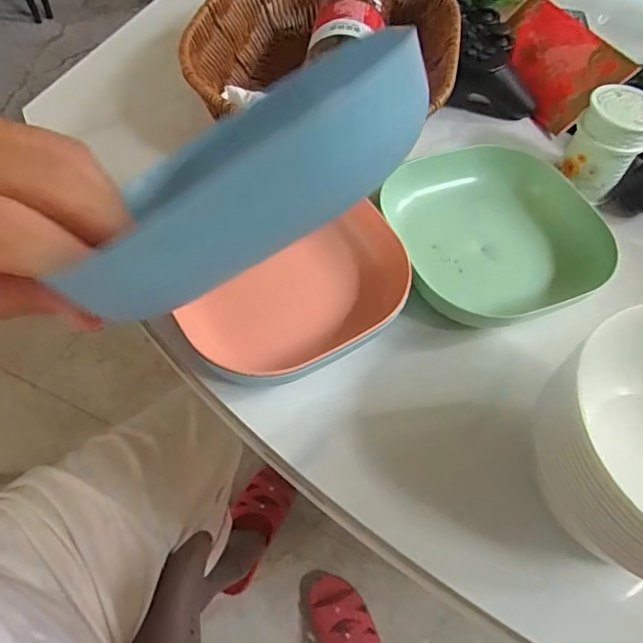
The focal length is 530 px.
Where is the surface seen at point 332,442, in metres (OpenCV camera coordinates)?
(0.006, 0.066, 0.297)

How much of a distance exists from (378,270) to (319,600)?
75.0 centimetres

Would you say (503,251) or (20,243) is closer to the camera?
(20,243)

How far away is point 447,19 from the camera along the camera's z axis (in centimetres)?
43.6

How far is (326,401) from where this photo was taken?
309mm

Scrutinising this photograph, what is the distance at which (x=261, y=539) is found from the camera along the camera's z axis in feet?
3.112

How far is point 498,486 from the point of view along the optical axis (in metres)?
0.303

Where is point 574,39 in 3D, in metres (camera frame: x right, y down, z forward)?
(0.221, -0.246, 0.456)

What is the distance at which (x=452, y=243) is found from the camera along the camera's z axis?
37.8 centimetres

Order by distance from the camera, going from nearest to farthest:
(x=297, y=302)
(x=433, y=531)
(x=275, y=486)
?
(x=433, y=531) → (x=297, y=302) → (x=275, y=486)

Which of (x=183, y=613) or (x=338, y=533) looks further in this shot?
(x=338, y=533)

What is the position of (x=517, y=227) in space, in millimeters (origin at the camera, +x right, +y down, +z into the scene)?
(140, -67, 381)

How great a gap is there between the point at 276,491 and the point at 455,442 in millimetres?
735

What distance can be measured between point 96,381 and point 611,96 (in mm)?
1013

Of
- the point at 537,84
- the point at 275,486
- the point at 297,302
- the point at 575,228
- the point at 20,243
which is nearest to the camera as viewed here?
the point at 20,243

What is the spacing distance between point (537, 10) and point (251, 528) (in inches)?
34.02

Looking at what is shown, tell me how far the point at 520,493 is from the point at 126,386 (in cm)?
94.0

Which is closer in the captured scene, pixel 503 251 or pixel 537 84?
pixel 503 251

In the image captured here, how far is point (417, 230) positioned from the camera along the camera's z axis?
0.378 metres

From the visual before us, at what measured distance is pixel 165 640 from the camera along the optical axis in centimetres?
48.0

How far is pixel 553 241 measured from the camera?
370 millimetres

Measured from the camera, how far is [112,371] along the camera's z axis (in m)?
1.090

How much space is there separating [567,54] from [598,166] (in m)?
0.140
